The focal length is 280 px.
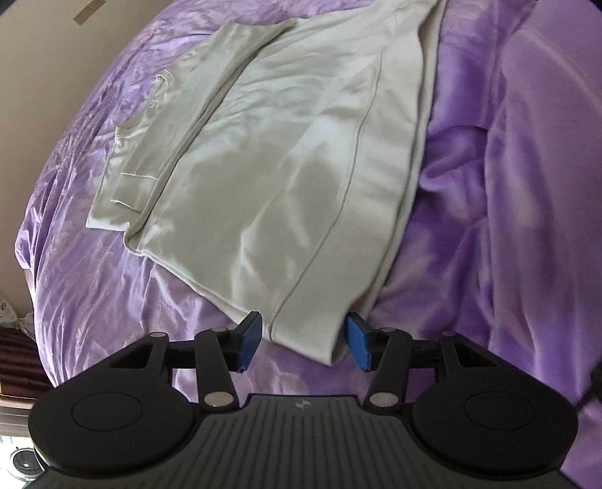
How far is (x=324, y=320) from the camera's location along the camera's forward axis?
0.150 meters

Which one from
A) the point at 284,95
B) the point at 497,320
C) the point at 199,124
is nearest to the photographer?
the point at 497,320

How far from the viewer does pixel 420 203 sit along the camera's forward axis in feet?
0.578

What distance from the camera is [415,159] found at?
7.04 inches

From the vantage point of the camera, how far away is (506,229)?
0.107m

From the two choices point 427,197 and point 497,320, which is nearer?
point 497,320

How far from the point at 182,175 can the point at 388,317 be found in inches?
12.65

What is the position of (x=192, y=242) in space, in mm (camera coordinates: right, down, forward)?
(-109, -9, 264)

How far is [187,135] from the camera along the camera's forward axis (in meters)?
0.379

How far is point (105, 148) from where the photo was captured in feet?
1.644

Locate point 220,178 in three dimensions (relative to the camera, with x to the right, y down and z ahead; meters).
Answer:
(-0.093, -0.084, 0.306)

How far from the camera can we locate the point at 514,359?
8.9cm

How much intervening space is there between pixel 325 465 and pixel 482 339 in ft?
0.422

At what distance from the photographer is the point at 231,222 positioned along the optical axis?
0.261 m

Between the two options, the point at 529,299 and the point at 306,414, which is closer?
the point at 306,414

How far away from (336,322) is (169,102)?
1.730ft

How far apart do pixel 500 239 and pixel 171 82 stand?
0.640 metres

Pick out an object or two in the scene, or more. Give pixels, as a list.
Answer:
- pale sweatshirt [285,169]
